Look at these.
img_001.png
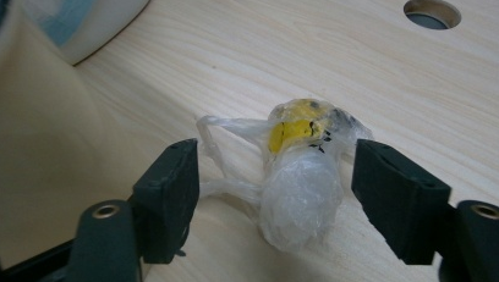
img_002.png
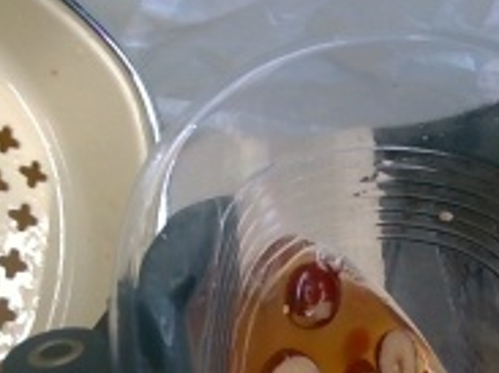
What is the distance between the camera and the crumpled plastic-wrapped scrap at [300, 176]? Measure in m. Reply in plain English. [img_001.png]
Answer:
About 0.093 m from the camera.
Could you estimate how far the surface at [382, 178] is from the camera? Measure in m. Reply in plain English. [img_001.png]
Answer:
Depth: 0.083 m.
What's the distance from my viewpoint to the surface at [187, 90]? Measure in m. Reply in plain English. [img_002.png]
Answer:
0.236 m from the camera.
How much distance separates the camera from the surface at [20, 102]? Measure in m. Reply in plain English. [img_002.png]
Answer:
Its depth is about 0.168 m.
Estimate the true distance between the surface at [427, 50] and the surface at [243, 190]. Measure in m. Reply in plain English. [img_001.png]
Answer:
Straight line: 0.193 m.
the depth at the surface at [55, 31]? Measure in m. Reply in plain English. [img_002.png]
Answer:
It's roughly 0.160 m from the lens.
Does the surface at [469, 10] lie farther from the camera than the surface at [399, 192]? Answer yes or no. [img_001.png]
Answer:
Yes
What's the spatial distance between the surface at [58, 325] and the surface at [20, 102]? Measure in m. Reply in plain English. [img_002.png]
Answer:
0.060 m or so.
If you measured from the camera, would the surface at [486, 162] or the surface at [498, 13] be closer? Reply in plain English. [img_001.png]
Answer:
Pretty sure it's the surface at [486, 162].
